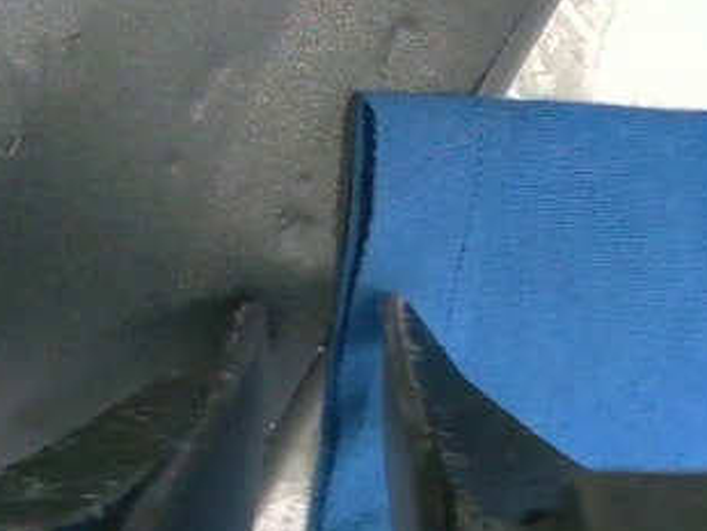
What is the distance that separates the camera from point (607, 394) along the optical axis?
0.588 ft

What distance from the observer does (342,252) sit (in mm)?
152

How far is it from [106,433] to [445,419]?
0.113 ft

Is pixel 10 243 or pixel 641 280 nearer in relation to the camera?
pixel 10 243

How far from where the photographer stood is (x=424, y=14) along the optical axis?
0.476 ft

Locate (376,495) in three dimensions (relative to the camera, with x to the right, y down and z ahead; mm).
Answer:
(4, 42, 167)

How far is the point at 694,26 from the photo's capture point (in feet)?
0.533

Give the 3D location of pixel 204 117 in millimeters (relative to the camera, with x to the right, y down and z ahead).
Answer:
(-23, -23, 138)

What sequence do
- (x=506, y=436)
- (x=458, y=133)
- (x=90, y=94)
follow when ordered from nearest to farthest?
(x=506, y=436), (x=90, y=94), (x=458, y=133)

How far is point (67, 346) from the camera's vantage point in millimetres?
141

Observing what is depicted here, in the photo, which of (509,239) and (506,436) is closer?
(506,436)

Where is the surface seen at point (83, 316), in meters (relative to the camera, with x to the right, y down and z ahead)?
(-0.042, 0.008, 0.141)

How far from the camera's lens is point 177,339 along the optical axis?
0.148 metres

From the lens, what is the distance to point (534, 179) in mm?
158

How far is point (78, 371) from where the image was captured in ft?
0.471

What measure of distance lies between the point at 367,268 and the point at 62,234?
49 millimetres

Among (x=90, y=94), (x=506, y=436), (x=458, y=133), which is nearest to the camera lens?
(x=506, y=436)

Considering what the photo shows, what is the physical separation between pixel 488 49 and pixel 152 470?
98 mm

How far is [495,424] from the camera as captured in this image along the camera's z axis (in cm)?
9.4

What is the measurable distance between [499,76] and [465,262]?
3.3 centimetres

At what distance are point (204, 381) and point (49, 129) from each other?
4.9cm

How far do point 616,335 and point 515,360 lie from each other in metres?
0.021
